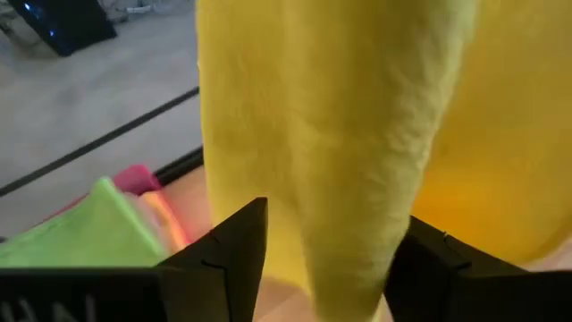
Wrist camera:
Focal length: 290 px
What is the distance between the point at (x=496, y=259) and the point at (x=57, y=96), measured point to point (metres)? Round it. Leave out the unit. 2.6
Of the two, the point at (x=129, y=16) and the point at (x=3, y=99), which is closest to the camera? point at (x=3, y=99)
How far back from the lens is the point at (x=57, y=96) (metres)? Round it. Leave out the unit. 2.0
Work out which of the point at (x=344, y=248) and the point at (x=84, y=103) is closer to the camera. point at (x=344, y=248)
